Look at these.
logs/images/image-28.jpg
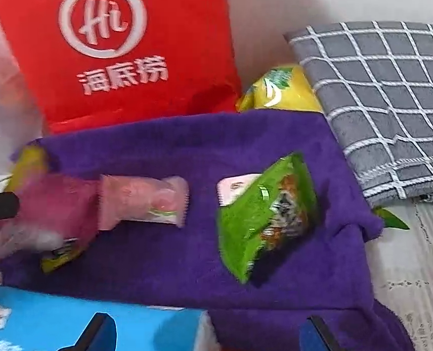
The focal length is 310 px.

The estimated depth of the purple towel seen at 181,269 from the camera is 21.5 centimetres.
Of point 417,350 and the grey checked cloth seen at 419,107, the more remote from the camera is the grey checked cloth seen at 419,107.
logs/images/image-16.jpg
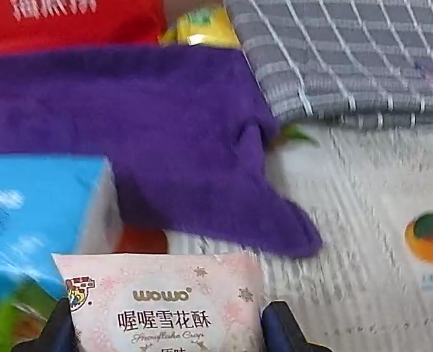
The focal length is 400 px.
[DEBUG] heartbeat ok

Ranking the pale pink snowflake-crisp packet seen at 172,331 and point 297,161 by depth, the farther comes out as point 297,161.
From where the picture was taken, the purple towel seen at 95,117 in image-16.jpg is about 34.5 centimetres away.
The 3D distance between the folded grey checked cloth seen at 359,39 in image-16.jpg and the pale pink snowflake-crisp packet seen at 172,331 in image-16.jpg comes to 40.5 centimetres.
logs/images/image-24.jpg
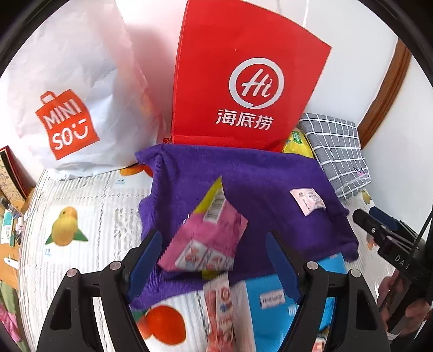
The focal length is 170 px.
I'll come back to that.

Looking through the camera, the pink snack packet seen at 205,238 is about 14.4 centimetres away.
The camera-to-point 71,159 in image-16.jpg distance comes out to 21.3 centimetres.
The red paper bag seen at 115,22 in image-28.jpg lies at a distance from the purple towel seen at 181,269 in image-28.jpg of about 22.9 centimetres.
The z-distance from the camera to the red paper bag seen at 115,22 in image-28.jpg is 25.6 centimetres.
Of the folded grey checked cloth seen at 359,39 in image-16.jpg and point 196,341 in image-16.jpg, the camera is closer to point 196,341 in image-16.jpg.
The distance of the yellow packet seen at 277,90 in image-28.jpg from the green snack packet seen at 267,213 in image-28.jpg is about 17.5 centimetres.
